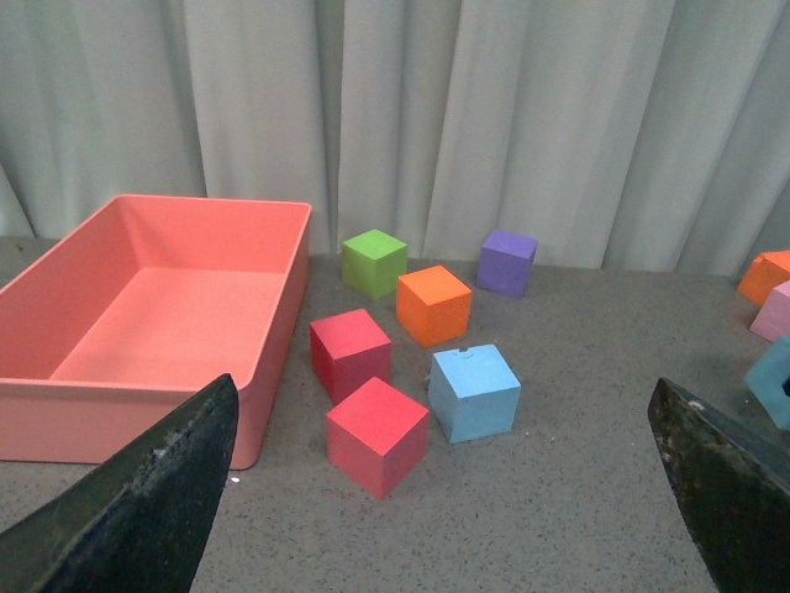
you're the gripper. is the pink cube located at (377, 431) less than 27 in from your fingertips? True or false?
true
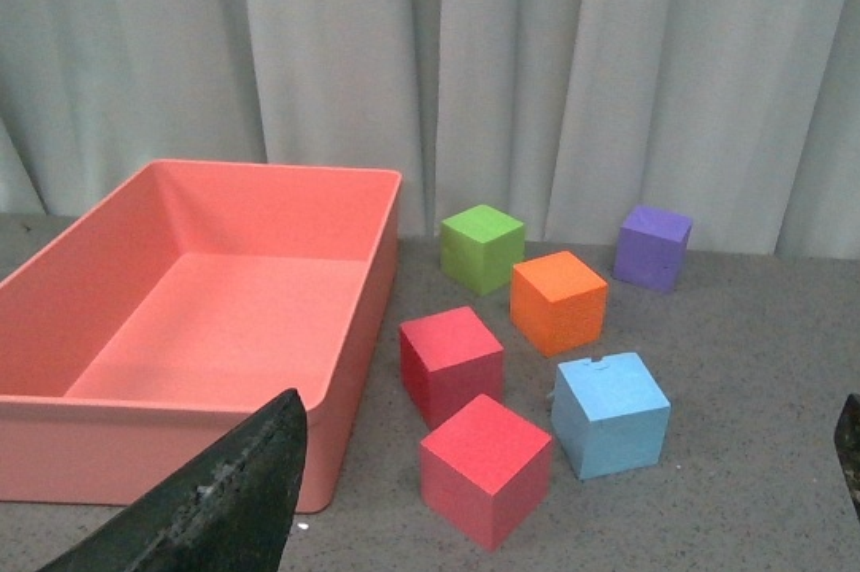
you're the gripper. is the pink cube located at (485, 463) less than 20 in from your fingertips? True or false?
true
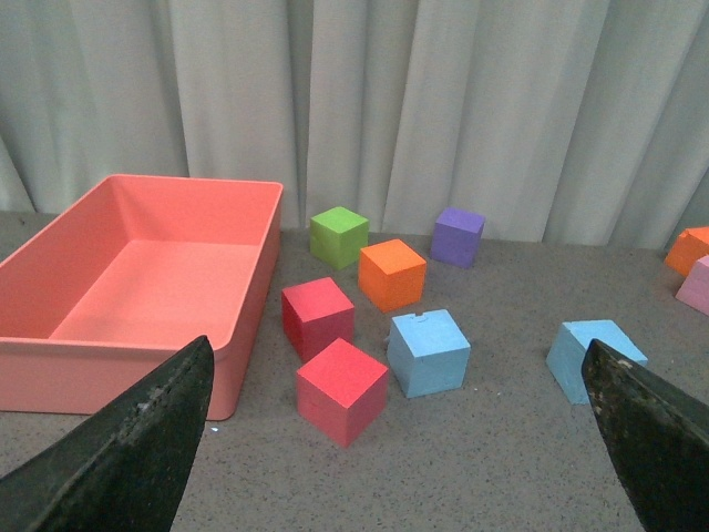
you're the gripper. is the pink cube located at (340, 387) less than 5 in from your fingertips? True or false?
false
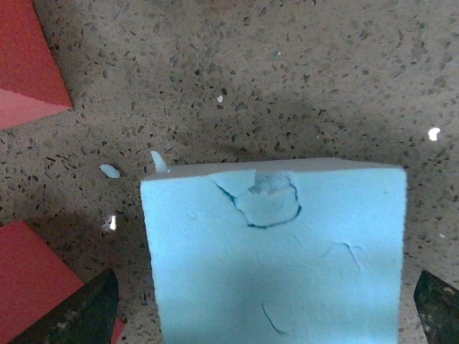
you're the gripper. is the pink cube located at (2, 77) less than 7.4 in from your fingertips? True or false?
true
